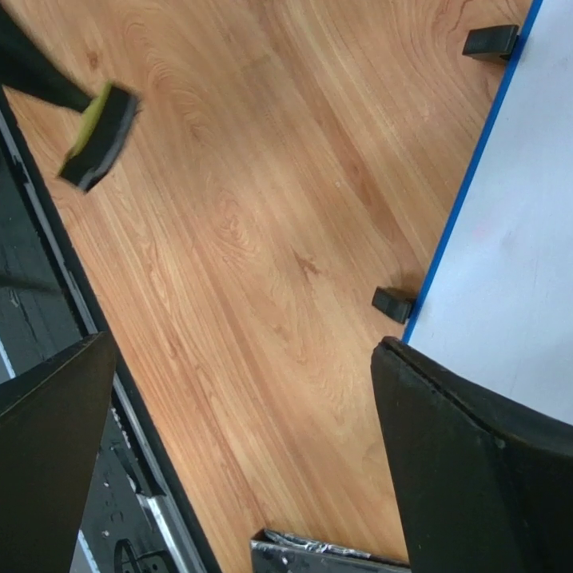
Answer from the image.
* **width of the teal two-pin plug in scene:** teal two-pin plug not visible
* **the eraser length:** 0.053 m
